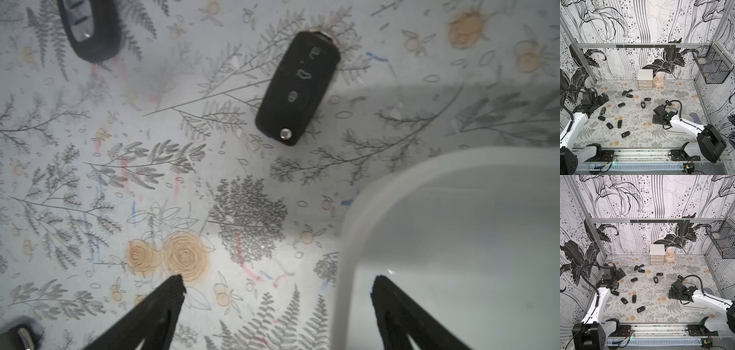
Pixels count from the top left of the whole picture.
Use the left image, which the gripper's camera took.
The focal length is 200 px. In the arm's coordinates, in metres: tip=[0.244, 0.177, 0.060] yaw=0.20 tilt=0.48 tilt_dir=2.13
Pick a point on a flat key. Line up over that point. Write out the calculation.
Flat key: at (298, 88)
Going straight down, the gripper lands at: (289, 249)
Offset right in the image: about 0.007 m
Offset up in the image: about 0.100 m
Image right, in the arm's axes = (cos(yaw), sin(yaw)) = (cos(0.20), sin(0.20)) = (0.980, 0.199)
Image up, in the arm's axes = (-sin(yaw), cos(yaw)) = (-0.199, 0.980)
Move = offset right * image right + offset up * image up = 0.007 * (0.980, 0.199) + 0.100 * (-0.199, 0.980) = (-0.013, 0.099) m
Goal = tip + move = (0.244, 0.177) + (-0.013, 0.099) = (0.231, 0.276) m
Length of the move = sqrt((-0.013)^2 + 0.099^2) = 0.100 m
Lined up before moving (within 0.02 m)? 0.100 >= 0.02, so no
